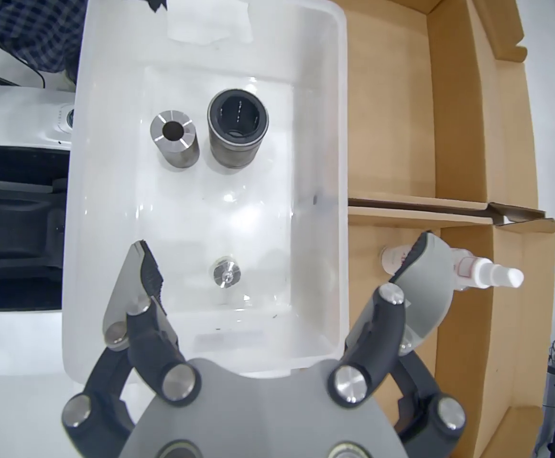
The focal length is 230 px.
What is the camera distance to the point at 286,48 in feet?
0.726

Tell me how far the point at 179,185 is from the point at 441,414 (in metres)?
0.260

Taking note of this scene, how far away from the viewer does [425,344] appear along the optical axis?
1.026 feet

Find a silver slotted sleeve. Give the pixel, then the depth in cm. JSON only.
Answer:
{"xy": [175, 138], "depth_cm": 20.8}

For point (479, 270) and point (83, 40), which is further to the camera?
point (479, 270)

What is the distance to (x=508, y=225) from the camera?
10.15 inches

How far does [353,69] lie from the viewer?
0.293 meters

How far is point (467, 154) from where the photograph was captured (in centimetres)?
27.9

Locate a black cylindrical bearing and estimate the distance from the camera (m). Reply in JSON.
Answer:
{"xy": [237, 126], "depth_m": 0.222}

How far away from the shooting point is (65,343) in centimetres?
13.2

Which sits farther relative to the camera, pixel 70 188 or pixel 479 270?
pixel 479 270

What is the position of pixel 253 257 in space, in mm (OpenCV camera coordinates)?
(-30, 32, 262)

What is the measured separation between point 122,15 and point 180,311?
0.912 feet

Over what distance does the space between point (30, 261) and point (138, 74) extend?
1.623 feet

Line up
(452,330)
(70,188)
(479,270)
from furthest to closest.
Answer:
(452,330), (479,270), (70,188)

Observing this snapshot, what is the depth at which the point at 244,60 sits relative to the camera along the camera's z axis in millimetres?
238

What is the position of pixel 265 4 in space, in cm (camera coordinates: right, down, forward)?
(-1.1, -18.5, 17.5)

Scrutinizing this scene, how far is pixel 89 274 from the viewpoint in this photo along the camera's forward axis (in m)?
0.152

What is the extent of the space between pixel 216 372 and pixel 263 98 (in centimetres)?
28.2
